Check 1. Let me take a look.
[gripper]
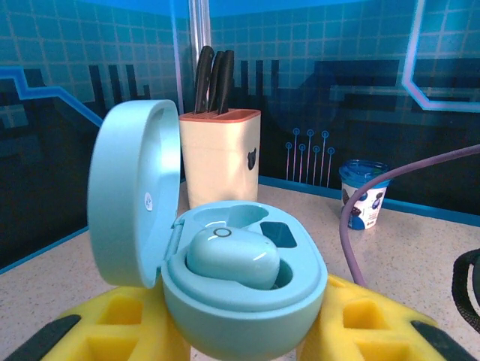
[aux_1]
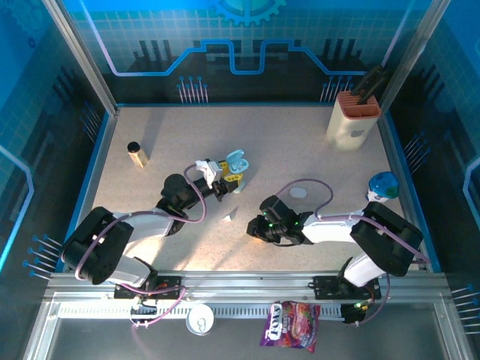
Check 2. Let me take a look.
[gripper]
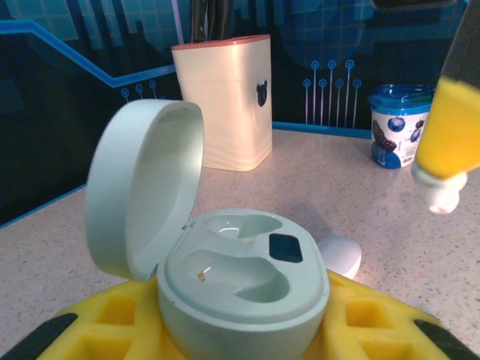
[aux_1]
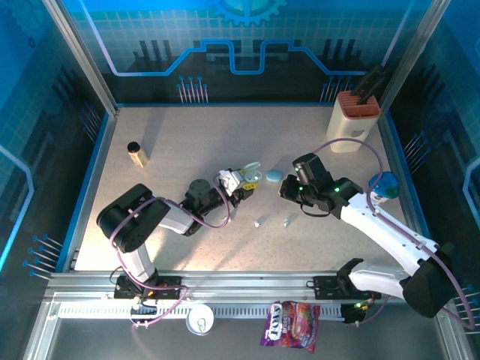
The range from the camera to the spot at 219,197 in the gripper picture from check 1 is 54.7 centimeters.
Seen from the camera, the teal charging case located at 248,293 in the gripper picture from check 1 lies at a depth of 5.6 centimeters.
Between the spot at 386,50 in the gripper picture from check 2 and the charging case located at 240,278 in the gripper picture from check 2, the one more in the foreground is the charging case located at 240,278 in the gripper picture from check 2.
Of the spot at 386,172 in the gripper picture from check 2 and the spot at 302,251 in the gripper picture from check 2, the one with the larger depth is the spot at 386,172 in the gripper picture from check 2.
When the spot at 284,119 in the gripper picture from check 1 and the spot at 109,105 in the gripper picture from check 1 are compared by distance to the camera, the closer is the spot at 109,105 in the gripper picture from check 1.
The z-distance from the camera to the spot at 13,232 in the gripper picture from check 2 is 40.3 centimeters.
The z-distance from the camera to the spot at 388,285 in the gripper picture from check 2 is 26.2 centimeters.
